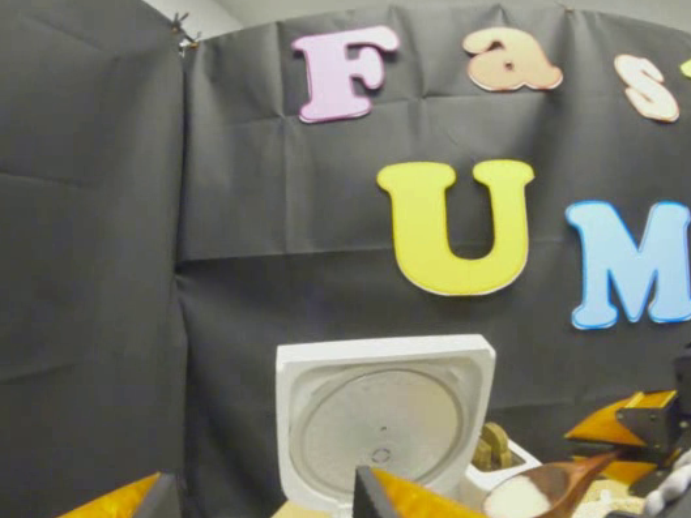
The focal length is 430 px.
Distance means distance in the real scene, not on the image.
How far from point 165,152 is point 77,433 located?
87.6 centimetres

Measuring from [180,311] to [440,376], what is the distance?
0.802 m

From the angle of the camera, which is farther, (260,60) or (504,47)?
(260,60)

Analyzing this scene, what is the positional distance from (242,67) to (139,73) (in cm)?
33.2

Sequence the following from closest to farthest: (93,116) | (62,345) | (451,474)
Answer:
(451,474) < (62,345) < (93,116)

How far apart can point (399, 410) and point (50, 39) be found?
1136 millimetres

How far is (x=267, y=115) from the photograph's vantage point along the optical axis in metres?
1.123

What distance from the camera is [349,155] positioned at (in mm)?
1051

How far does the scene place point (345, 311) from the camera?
990mm

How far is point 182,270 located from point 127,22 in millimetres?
905

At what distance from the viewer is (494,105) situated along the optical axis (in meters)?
0.984

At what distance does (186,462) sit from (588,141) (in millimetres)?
1464

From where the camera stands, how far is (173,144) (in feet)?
3.658

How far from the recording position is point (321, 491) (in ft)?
1.563

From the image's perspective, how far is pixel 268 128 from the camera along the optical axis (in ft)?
3.648

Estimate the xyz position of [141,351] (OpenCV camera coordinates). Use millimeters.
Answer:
(-481, 249, 882)

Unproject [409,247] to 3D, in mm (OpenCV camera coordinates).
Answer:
(152, -33, 977)

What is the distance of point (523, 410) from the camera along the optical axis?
877mm

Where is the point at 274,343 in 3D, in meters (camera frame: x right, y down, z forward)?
(-0.172, 0.239, 1.002)

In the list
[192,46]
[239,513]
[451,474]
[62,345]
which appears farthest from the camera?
[192,46]

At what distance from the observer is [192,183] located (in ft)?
3.641

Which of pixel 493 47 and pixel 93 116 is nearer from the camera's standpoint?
pixel 93 116

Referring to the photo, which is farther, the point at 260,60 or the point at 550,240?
the point at 260,60
